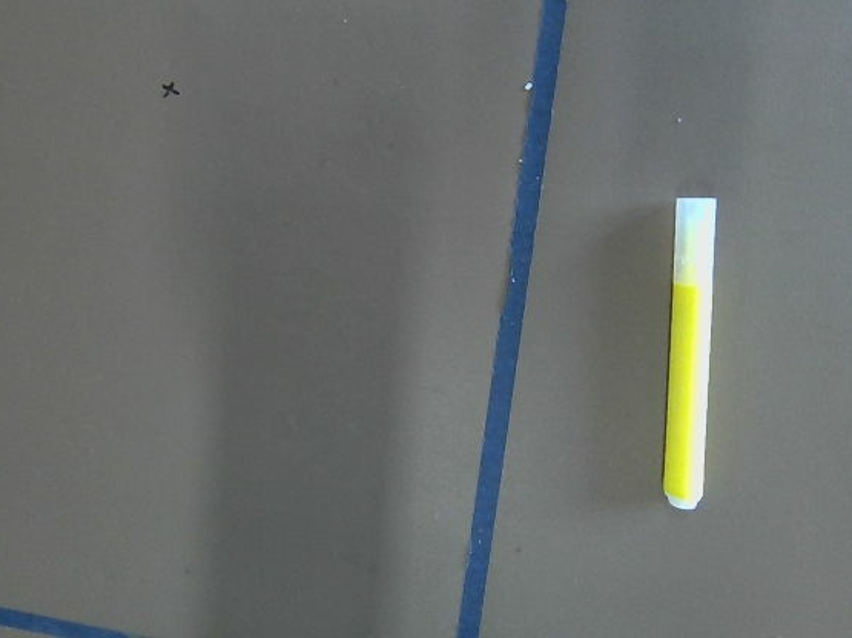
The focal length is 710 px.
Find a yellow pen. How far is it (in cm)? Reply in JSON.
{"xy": [696, 212], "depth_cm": 29.2}
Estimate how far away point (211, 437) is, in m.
0.334
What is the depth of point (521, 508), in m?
0.319
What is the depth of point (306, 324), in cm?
32.2
